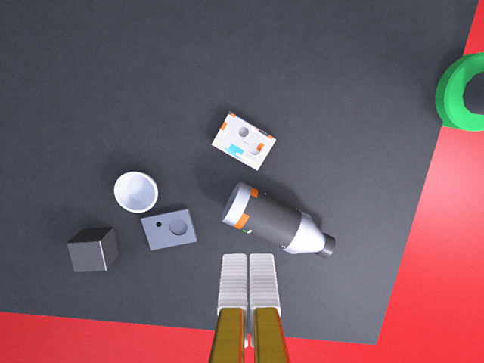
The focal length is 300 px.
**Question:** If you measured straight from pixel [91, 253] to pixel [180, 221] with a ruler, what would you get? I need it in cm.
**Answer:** 11.7

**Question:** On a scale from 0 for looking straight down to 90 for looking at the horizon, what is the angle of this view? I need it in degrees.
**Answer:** 17

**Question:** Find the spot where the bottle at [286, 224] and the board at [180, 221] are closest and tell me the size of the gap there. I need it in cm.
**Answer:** 4.6

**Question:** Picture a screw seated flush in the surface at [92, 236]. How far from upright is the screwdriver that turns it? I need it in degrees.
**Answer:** 90

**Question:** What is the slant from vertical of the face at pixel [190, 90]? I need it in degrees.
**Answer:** 90

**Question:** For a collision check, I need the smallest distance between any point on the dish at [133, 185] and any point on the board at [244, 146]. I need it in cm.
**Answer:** 8.6

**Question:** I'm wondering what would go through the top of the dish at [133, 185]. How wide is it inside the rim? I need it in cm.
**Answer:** 4.9

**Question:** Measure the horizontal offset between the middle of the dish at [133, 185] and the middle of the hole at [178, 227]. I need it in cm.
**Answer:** 7.2

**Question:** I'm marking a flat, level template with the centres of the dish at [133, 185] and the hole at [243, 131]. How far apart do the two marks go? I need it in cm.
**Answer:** 15.5

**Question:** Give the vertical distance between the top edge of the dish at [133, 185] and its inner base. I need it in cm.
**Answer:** 1.9

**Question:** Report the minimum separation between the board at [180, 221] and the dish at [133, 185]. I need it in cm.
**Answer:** 1.6

